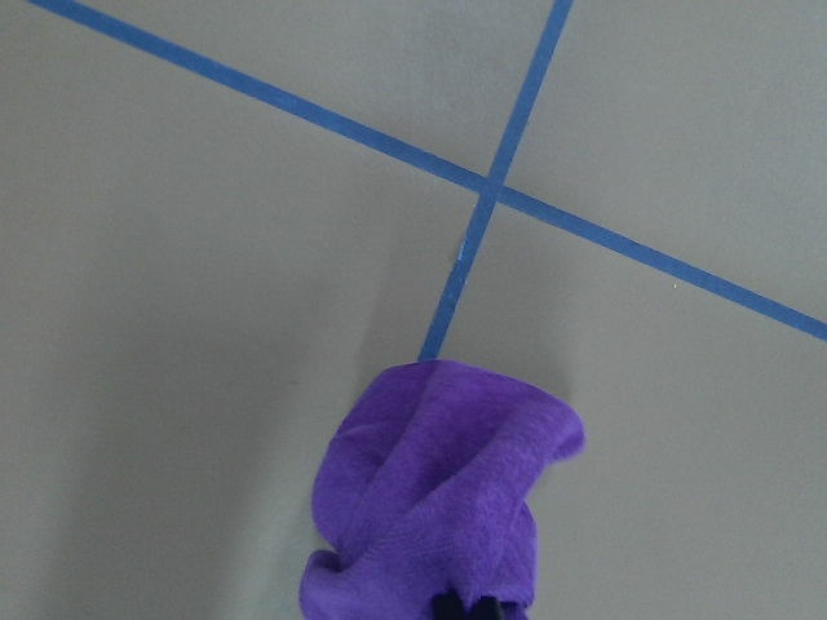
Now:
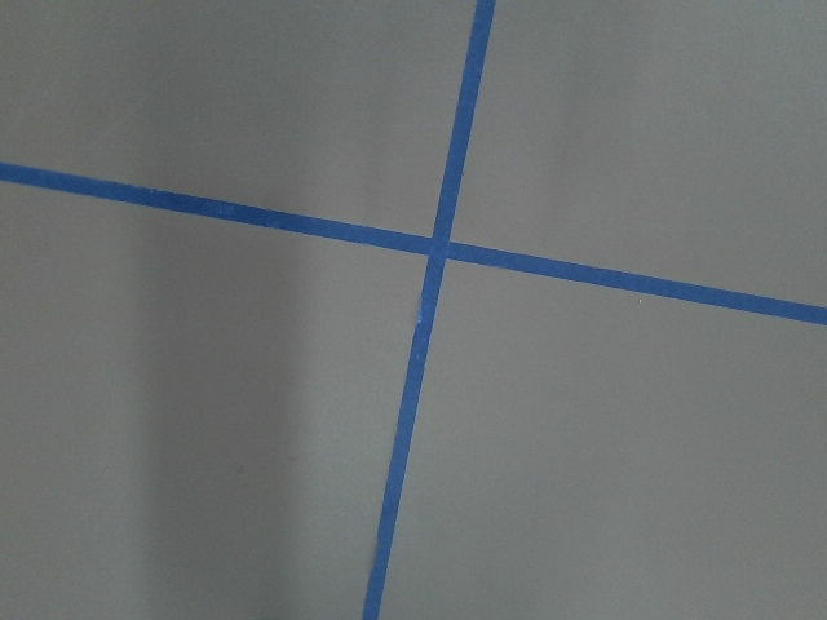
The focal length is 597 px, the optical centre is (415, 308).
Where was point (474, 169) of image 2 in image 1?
[539, 125]
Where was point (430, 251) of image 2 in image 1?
[483, 190]
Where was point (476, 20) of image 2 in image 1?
out of view
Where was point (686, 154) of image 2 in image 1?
[729, 158]
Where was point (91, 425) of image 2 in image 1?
[77, 297]
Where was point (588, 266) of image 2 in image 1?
[630, 241]
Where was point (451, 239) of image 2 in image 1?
[505, 184]
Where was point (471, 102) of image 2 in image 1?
[545, 64]
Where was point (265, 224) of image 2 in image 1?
[326, 127]
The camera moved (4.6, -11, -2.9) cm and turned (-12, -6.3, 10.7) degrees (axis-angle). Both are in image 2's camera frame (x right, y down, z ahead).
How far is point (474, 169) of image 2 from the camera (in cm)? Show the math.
Same point in image 1: (539, 125)
Lens distortion: small
With the camera's turn undone = (539, 125) rotated by (12, 6.3, -10.7) degrees = (571, -61)
Shift in y = -61 - 169 = -230 px
Pixels from centre = -61 - 308 = -369 px
Depth = (focal length × move down - pixels from centre × move ahead) / shift = (597 × (-11) - (-369) × (-2.9)) / (-230) = (-6567 - 1070.1) / (-230) = -7637.1 / (-230) = 33.2 cm
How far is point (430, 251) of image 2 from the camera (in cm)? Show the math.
Same point in image 1: (483, 190)
Lens distortion: small
With the camera's turn undone = (483, 190) rotated by (12, 6.3, -10.7) degrees = (520, 31)
Shift in y = 31 - 251 = -220 px
Pixels from centre = 31 - 308 = -277 px
Depth = (focal length × move down - pixels from centre × move ahead) / shift = (597 × (-11) - (-277) × (-2.9)) / (-220) = (-6567 - 803.3) / (-220) = -7370.3 / (-220) = 33.5 cm
